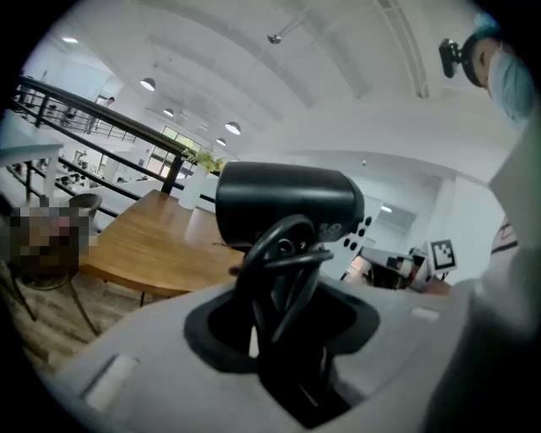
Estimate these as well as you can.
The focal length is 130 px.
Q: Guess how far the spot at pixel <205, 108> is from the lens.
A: About 3.74 m.
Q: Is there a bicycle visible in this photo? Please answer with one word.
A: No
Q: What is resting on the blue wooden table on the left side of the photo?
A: The wooden table on the left is brown, not blue.
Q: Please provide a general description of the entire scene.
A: The photo shows a bright indoor space with a pale ceiling, hanging lamps and a dark railing, seen through a wide-angle lens. A black device with a bundled cable stands on a pale surface in the foreground, with a table behind it to the left. A person wearing a face mask is partly visible at the upper right.
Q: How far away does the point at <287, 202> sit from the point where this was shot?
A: About 0.10 m.
